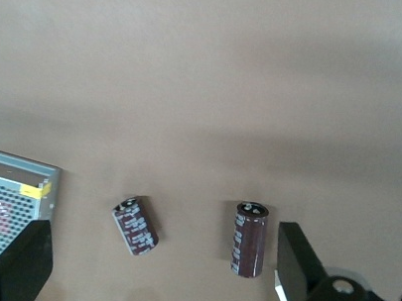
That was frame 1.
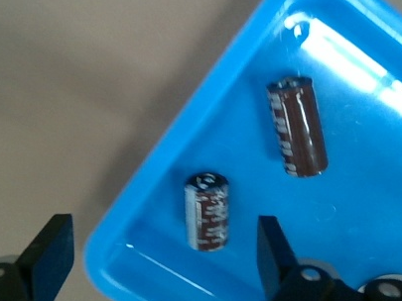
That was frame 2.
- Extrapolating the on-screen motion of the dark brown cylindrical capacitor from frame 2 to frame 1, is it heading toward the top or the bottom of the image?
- The bottom
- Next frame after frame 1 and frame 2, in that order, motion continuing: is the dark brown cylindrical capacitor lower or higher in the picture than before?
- Higher
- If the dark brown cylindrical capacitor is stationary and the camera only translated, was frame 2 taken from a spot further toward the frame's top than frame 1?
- No
